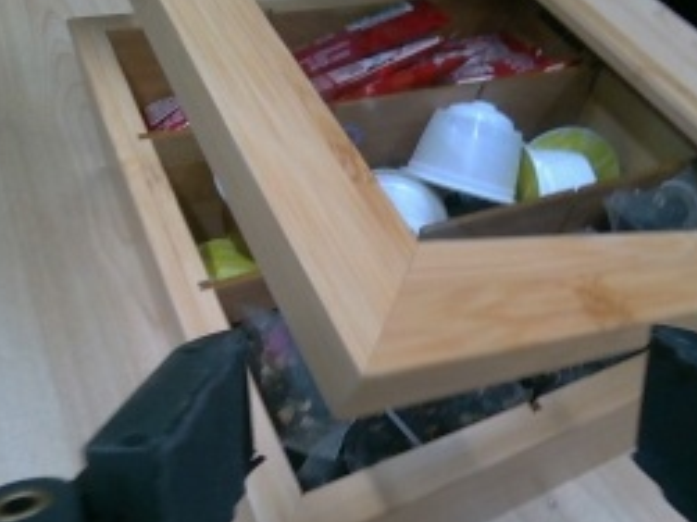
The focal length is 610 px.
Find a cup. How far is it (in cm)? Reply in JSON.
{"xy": [465, 159], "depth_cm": 23.4}
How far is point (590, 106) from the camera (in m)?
0.291
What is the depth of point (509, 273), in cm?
13.4
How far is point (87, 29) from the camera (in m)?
0.235
